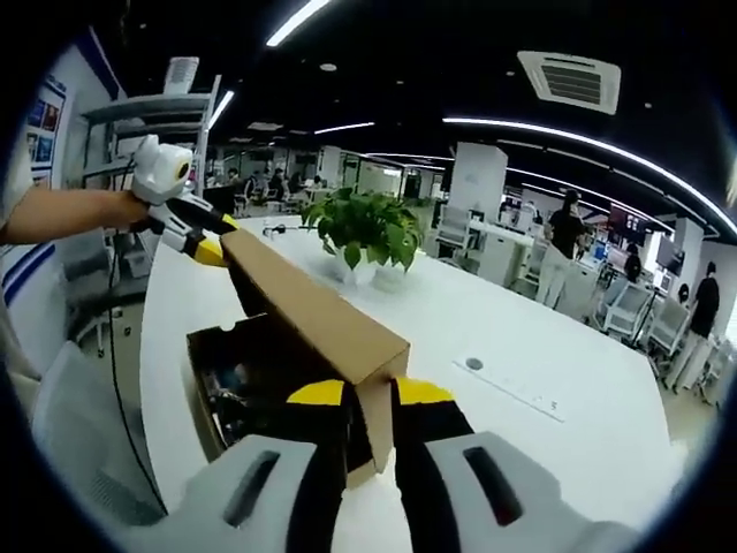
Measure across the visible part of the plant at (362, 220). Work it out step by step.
Real span ≈ 21.2 cm
Opposite edges: (353, 269), (368, 193)
Span in the image = √((368 − 353)² + (269 − 193)²) = 77 px
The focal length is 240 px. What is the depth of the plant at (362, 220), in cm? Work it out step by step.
Depth = focal length × real span ÷ span in the image = 240 × 21.2 ÷ 77 = 66.1 cm
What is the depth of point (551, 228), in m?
2.068
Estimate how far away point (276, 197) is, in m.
5.528
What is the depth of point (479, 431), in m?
0.299
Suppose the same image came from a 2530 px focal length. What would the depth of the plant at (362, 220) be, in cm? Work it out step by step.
Depth = focal length × real span ÷ span in the image = 2530 × 21.2 ÷ 77 = 696.6 cm
